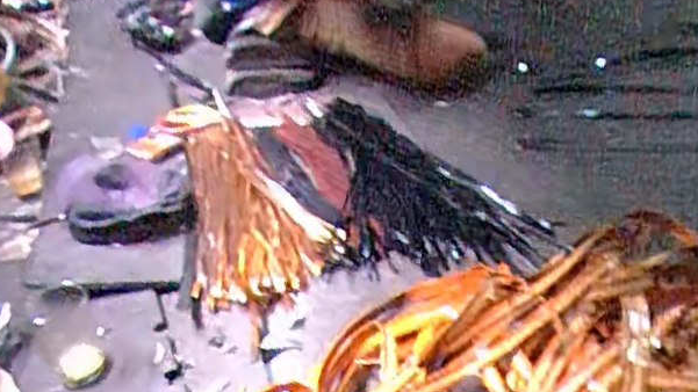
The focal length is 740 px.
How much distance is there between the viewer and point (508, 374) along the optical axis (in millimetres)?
662

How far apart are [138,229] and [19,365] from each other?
12.94 inches

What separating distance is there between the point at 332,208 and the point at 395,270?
7.60 inches

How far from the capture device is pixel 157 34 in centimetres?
181.8

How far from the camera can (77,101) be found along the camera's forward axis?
5.404ft

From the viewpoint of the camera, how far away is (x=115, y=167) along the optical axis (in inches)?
48.17

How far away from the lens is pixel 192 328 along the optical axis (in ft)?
2.850

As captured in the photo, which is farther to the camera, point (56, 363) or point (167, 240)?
point (167, 240)

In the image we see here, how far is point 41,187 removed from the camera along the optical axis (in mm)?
1212

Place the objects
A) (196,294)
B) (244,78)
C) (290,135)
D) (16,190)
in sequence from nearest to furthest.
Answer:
(196,294) → (16,190) → (290,135) → (244,78)

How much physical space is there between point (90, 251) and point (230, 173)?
0.889ft

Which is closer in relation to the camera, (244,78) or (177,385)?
(177,385)

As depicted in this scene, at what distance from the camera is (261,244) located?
97.7 cm

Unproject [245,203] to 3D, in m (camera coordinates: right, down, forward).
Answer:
(-0.155, 0.011, 1.115)

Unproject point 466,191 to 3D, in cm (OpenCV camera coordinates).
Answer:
(15.5, -0.5, 98.4)

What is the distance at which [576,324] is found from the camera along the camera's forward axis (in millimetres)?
693

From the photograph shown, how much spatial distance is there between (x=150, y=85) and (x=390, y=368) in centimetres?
117.1

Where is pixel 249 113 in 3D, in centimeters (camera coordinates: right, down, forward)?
(-20.3, -16.9, 151.6)

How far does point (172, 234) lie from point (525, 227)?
51.1 centimetres

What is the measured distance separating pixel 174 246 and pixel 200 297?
153mm

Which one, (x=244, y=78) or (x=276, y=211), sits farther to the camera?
(x=244, y=78)

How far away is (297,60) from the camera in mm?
1493

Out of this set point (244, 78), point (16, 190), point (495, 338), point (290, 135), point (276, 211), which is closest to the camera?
point (495, 338)
